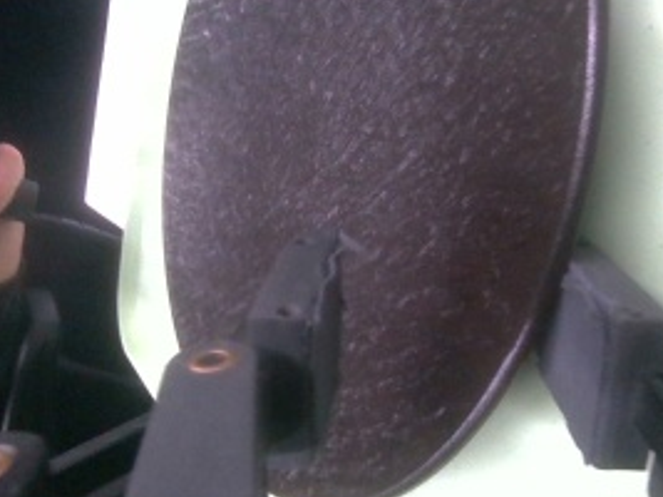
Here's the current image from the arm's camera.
Q: Distance from camera to the plate near column 383, row 157 minus distance to the spot at column 661, row 26: what is it?
A: 3.1 centimeters.
Q: Depth to the spot at column 140, row 267, please.
A: 34.5 centimeters.
Q: Need the closer of the spot at column 296, row 259 and the spot at column 150, row 175 to the camera.
A: The spot at column 296, row 259.
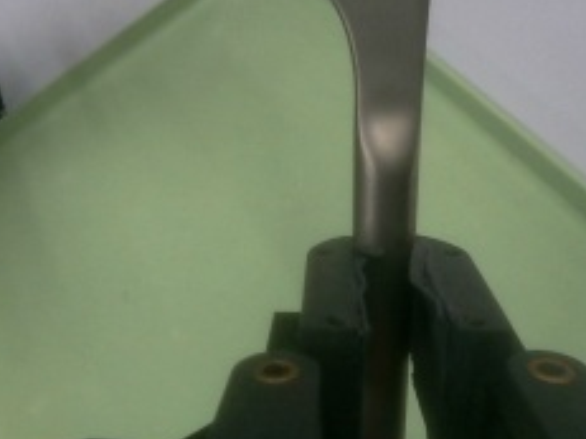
Q: Distance from camera to the tray near column 150, row 194 minus distance to the knife near column 386, row 92: what is it?
A: 21.0 centimeters.
Q: Depth to the spot at column 574, row 392, please.
A: 6.1 centimeters.
Q: Need the closer of the spot at column 34, row 138 and the spot at column 501, row 44 to the camera.
A: The spot at column 501, row 44.
